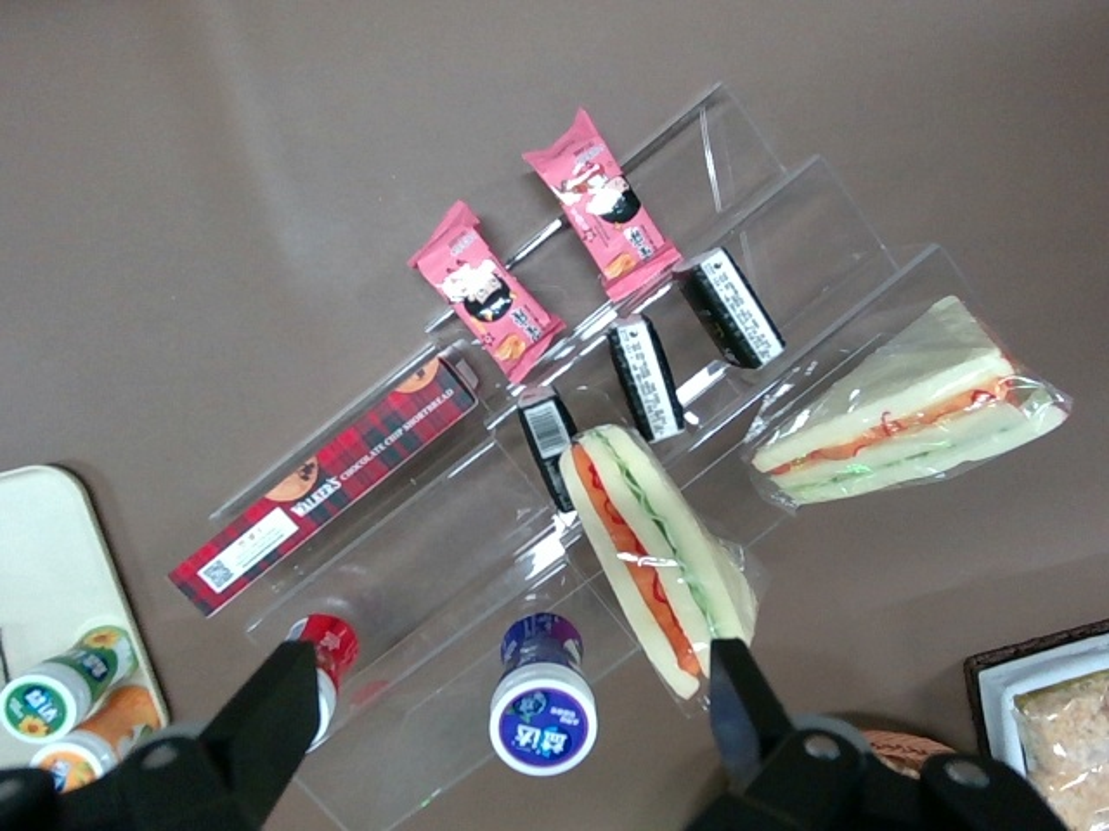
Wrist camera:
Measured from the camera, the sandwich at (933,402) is 31.7 centimeters away.
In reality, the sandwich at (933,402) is 7.0 centimeters wide.
